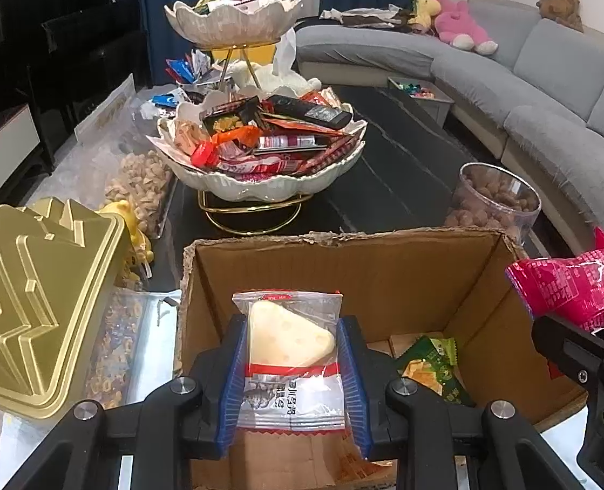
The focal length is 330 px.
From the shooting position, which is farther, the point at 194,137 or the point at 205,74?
the point at 205,74

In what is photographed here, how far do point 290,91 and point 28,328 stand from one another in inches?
19.75

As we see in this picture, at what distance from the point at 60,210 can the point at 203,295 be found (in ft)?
0.523

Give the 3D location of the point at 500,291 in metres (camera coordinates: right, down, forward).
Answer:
(0.161, 0.038, 0.233)

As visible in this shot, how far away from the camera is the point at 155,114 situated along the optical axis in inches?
21.64

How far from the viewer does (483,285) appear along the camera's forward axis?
25.4 centimetres

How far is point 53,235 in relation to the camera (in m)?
0.208

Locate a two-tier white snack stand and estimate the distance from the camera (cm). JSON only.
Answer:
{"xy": [258, 154], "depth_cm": 37.2}

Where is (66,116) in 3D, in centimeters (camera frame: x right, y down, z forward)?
(-135.7, -73.9, 145.4)

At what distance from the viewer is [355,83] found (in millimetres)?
1655

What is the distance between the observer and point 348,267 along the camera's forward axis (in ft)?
0.748

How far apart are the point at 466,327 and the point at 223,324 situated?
0.221m

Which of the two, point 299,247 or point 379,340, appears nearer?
point 299,247

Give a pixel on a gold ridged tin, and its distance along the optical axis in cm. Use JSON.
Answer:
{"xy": [38, 299], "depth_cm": 17.8}

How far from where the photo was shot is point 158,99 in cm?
57.1

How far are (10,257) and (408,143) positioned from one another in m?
0.675

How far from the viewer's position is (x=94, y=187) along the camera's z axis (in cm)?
35.5

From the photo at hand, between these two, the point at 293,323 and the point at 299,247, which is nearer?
the point at 293,323

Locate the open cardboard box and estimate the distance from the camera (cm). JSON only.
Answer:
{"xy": [351, 262], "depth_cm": 22.5}

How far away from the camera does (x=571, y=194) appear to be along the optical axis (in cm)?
75.0

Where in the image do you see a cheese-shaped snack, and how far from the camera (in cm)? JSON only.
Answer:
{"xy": [289, 343], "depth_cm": 11.3}
